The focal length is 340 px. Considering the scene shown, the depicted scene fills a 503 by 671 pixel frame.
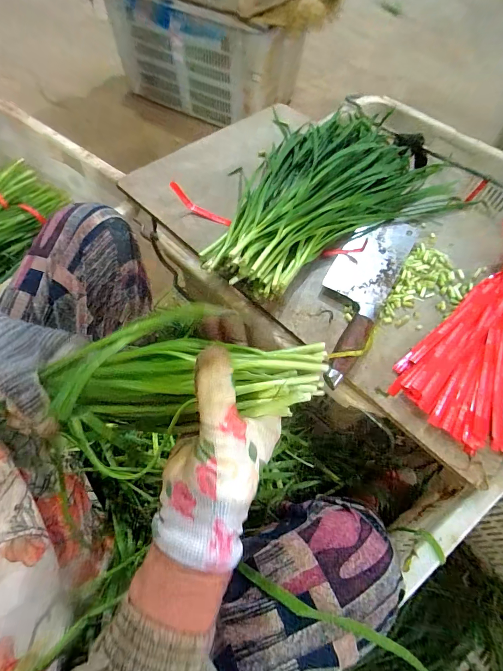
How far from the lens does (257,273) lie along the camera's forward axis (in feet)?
1.366

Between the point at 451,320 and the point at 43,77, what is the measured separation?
1925mm

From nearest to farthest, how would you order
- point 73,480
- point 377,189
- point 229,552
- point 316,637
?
point 229,552 < point 316,637 < point 73,480 < point 377,189

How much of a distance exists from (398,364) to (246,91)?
1.235 meters

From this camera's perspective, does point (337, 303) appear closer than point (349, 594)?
No

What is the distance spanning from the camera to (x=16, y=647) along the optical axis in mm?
214

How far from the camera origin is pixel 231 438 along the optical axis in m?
0.201

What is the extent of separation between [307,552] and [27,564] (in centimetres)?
20.4

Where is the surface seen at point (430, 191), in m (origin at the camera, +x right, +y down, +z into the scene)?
(0.323, -0.259, 0.617)

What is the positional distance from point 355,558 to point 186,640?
0.137m

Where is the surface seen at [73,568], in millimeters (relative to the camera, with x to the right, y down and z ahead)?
(-152, 200, 293)

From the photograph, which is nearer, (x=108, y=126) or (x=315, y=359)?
(x=315, y=359)

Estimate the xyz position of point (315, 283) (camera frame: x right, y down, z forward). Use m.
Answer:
(0.092, -0.074, 0.491)

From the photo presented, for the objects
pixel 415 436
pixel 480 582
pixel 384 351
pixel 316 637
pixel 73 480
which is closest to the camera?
pixel 316 637

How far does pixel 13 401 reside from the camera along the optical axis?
0.249 m

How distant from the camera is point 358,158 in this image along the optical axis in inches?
22.25

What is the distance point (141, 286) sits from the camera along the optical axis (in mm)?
486

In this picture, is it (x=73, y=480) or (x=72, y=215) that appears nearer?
(x=73, y=480)

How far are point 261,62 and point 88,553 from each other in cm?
140.0

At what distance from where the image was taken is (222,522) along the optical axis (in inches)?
7.91

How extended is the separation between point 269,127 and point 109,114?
103.5 cm

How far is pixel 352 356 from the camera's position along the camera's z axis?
407 mm

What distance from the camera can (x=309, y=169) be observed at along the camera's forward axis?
53.0cm
